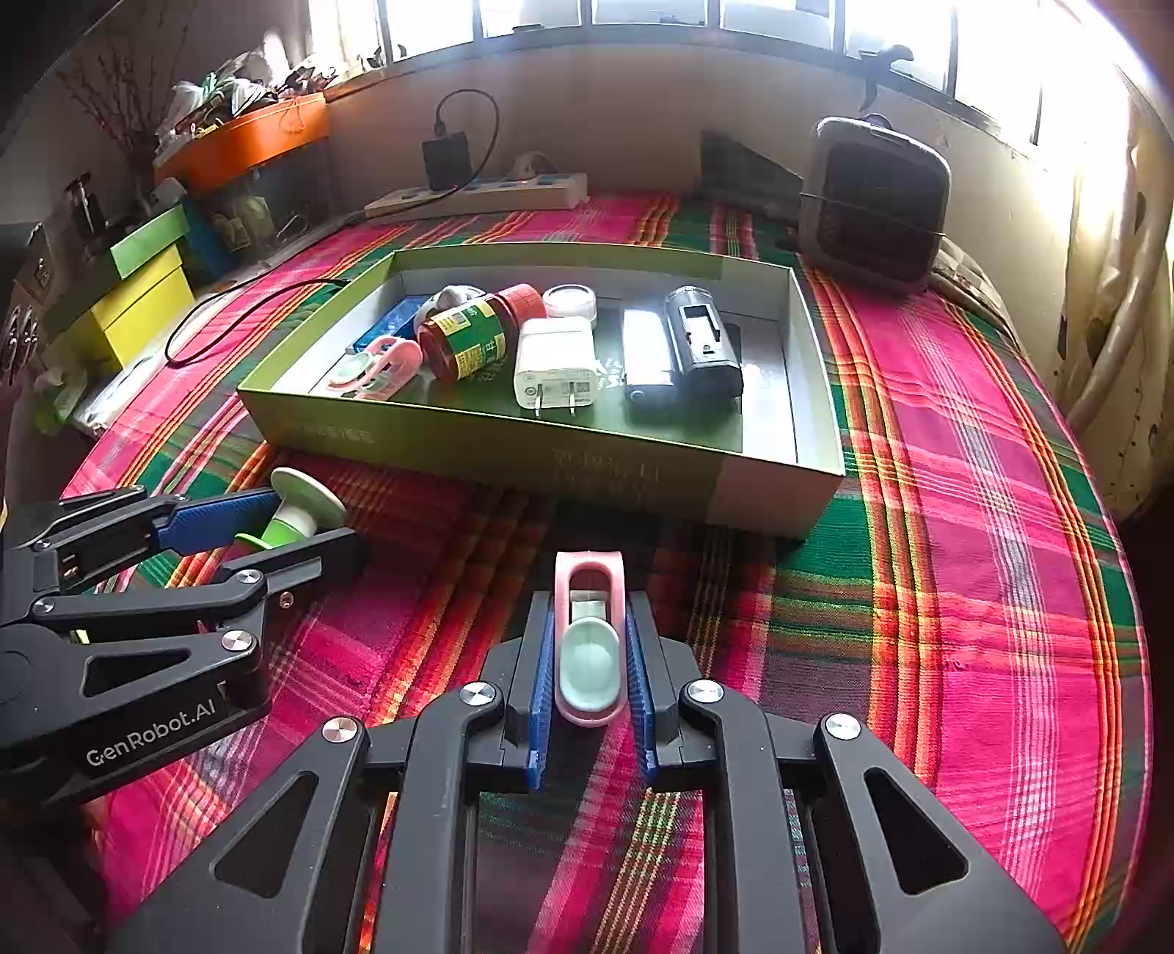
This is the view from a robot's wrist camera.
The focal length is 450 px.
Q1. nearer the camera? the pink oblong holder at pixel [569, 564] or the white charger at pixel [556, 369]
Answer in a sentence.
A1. Between the pink oblong holder at pixel [569, 564] and the white charger at pixel [556, 369], the lens is nearest to the pink oblong holder.

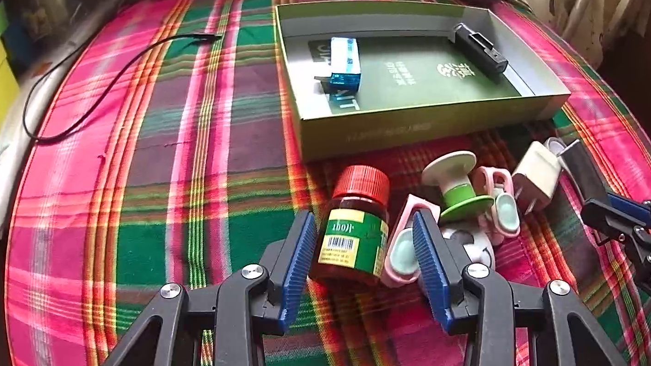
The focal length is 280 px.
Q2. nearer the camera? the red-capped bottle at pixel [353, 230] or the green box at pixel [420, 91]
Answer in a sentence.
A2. Between the red-capped bottle at pixel [353, 230] and the green box at pixel [420, 91], the lens is nearest to the red-capped bottle.

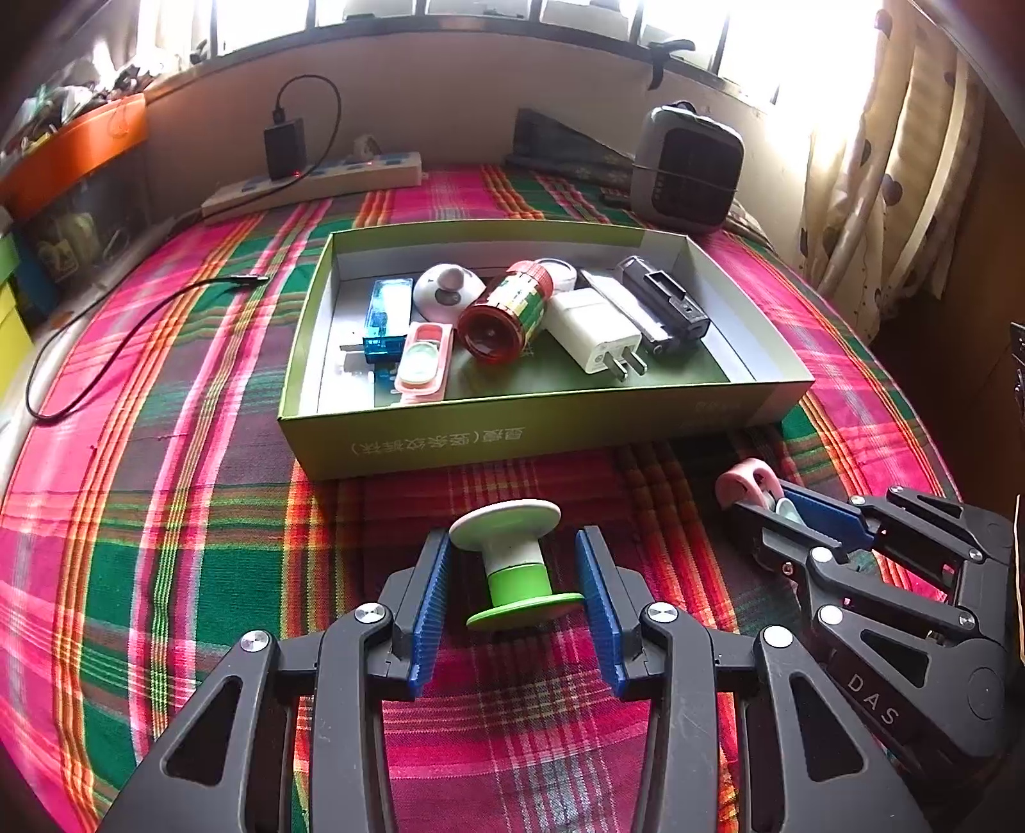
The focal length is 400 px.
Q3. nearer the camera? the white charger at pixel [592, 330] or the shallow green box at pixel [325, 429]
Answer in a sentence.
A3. Between the white charger at pixel [592, 330] and the shallow green box at pixel [325, 429], the lens is nearest to the shallow green box.

